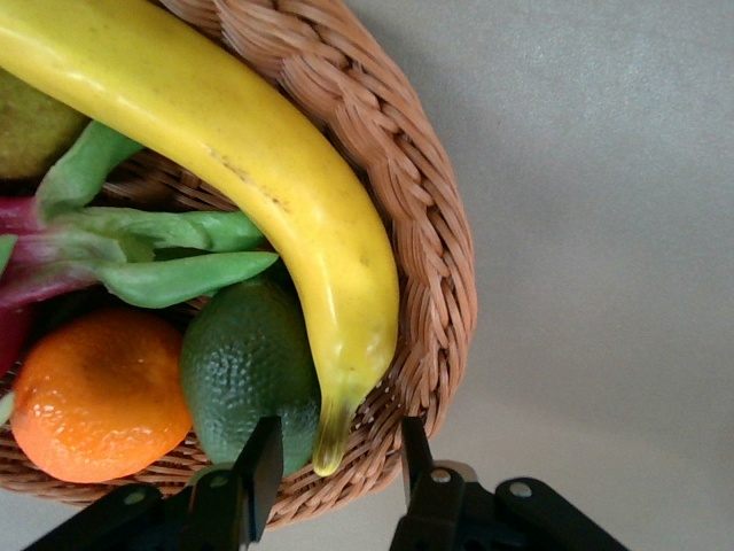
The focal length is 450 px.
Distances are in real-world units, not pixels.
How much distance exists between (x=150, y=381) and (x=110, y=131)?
99 mm

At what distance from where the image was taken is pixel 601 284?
0.695 feet

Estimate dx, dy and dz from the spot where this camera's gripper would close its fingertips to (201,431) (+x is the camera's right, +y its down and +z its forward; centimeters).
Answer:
(-5.3, -0.1, 0.4)

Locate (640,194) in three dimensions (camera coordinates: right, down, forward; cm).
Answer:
(11.8, -3.6, 19.2)

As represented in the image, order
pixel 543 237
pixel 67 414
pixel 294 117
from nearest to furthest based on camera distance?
pixel 294 117
pixel 67 414
pixel 543 237

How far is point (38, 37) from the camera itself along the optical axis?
11.7cm

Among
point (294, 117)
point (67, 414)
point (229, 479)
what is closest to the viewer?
point (229, 479)

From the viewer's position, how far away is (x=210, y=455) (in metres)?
0.17

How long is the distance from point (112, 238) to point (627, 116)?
204 millimetres

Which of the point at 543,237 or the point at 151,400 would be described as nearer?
the point at 151,400

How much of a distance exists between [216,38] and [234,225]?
2.47 inches

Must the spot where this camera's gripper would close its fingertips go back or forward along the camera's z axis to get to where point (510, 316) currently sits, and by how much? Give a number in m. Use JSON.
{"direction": "forward", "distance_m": 0.059}

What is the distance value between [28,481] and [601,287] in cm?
28.4

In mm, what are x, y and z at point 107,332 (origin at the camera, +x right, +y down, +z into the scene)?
(-109, 23, 183)

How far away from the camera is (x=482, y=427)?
256mm

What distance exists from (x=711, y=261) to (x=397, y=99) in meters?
0.18

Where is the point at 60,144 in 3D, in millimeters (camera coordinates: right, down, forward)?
(-108, -46, 153)

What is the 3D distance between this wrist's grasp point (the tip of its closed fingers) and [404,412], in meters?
0.03

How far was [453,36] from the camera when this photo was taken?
0.17m

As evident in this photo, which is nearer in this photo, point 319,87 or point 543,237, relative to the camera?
point 319,87

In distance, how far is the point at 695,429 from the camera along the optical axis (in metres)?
0.25

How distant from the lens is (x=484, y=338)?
0.23 m

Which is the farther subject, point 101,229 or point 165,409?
point 165,409

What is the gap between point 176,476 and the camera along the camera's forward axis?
21.4cm

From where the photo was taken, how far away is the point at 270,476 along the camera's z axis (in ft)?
0.47

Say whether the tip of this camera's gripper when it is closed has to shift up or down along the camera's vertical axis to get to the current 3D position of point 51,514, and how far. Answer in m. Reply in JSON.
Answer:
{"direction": "down", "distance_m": 0.110}

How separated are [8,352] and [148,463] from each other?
7.0cm
